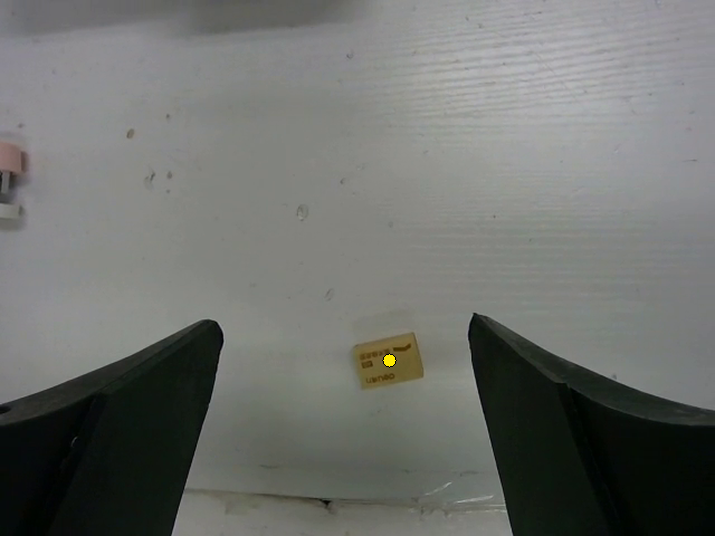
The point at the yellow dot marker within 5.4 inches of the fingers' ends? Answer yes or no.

Yes.

